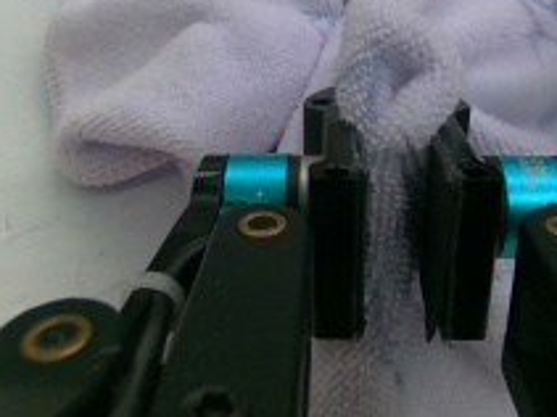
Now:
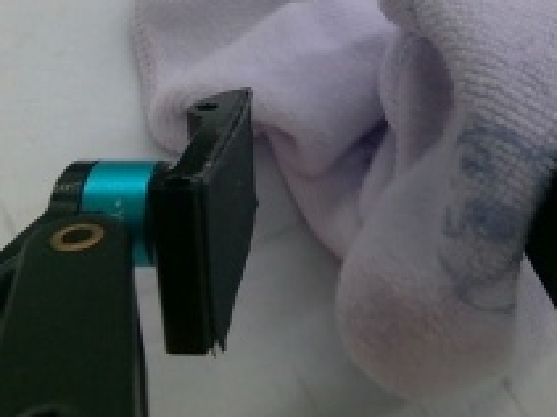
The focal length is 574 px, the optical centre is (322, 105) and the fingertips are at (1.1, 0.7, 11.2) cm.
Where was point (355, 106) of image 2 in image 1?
[258, 128]
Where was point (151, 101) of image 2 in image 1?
[55, 131]
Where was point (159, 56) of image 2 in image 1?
[69, 85]
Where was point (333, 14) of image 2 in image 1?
[237, 31]
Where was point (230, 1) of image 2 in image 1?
[137, 24]
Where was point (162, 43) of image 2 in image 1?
[71, 71]
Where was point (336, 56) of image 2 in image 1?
[239, 76]
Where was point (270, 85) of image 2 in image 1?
[166, 111]
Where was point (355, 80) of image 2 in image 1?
[259, 100]
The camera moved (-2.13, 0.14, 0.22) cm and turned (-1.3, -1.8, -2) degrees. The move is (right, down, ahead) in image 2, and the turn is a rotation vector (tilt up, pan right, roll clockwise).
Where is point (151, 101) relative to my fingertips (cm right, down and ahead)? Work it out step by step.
Match in image 1: (55, 131)
Lens distortion: small
Corrected for the turn = (55, 131) rotated by (1.3, 1.8, 2) degrees = (76, 109)
Parallax in x = 76 − 151 = -75 px
Pixels from centre = 76 − 322 = -246 px
Depth = (focal length × move right − pixels from centre × move ahead) ÷ parallax = (574 × (-2.13) − (-246) × 0.22) ÷ (-75) = (-1222.62 − (-54.12)) ÷ (-75) = -1168.5 ÷ (-75) = 15.6 cm
Right of the camera = (x − centre x) × depth ÷ focal length = (151 − 322) × 15.6 ÷ 574 = -4.6 cm
Down from the camera = (y − centre y) × depth ÷ focal length = (101 − 105) × 15.6 ÷ 574 = -0.1 cm
Offset = (right, down, depth) − fingertips = (-4.6, -0.1, 15.6) − (1.1, 0.7, 11.2) = (-5.7, -0.8, 4.4) cm
Between the fingers? no
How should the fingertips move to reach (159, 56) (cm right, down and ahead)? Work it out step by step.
Match in image 1: (69, 85)
Lens distortion: small
Corrected for the turn = (69, 85) rotated by (1.3, 1.8, 2) degrees = (91, 64)
Parallax in x = 91 − 159 = -68 px
Pixels from centre = 91 − 322 = -231 px
Depth = (focal length × move right − pixels from centre × move ahead) ÷ parallax = (574 × (-2.13) − (-231) × 0.22) ÷ (-68) = (-1222.62 − (-50.82)) ÷ (-68) = -1171.8 ÷ (-68) = 17.2 cm
Right of the camera = (x − centre x) × depth ÷ focal length = (159 − 322) × 17.2 ÷ 574 = -4.9 cm
Down from the camera = (y − centre y) × depth ÷ focal length = (56 − 105) × 17.2 ÷ 574 = -1.5 cm
Offset = (right, down, depth) − fingertips = (-4.9, -1.5, 17.2) − (1.1, 0.7, 11.2) = (-6.0, -2.2, 6.0) cm
Between the fingers? no
